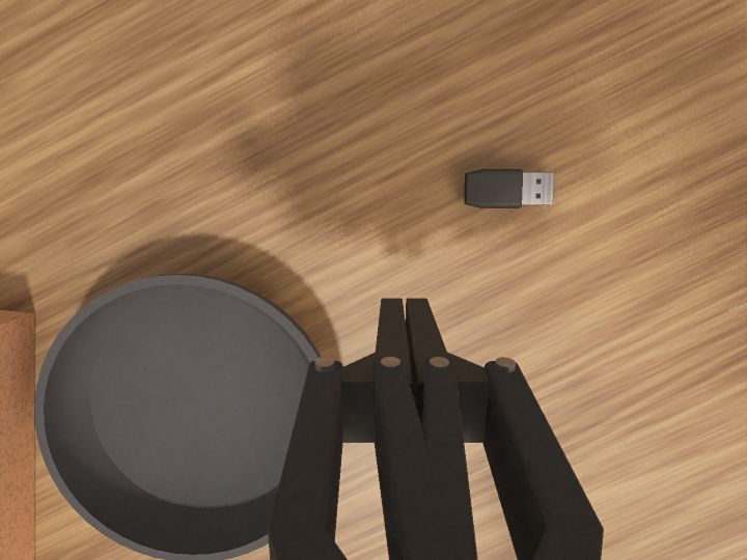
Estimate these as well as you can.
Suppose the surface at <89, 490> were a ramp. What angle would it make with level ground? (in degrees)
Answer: 78 degrees
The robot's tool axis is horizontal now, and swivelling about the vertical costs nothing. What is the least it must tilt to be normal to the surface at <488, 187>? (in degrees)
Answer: 89 degrees
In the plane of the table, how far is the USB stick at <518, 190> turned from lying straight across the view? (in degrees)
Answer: 0 degrees
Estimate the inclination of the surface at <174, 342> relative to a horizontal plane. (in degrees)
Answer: 0 degrees
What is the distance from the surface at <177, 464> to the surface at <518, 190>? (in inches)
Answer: 6.8 inches
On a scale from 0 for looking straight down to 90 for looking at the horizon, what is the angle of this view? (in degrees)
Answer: 9 degrees
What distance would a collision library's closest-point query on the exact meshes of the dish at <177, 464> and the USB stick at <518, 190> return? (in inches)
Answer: 3.0 inches
